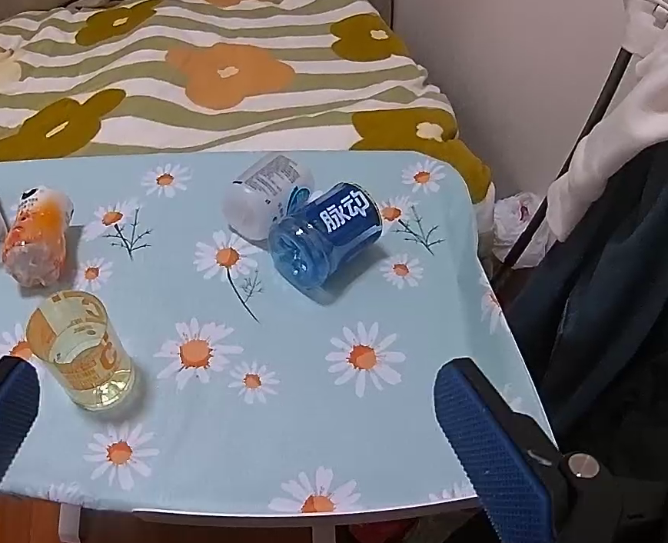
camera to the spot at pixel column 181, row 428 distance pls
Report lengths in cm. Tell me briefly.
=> Maybe 32.3 centimetres.
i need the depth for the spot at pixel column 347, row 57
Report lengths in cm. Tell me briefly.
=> Looks like 103.8 centimetres.
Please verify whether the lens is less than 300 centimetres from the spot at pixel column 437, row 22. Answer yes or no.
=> yes
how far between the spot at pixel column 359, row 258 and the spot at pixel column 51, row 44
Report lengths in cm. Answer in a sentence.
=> The distance is about 117.5 centimetres.
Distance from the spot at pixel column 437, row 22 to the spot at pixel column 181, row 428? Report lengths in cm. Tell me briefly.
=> About 125.5 centimetres, straight-line.
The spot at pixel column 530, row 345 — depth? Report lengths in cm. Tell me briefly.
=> 41.8 centimetres from the camera.
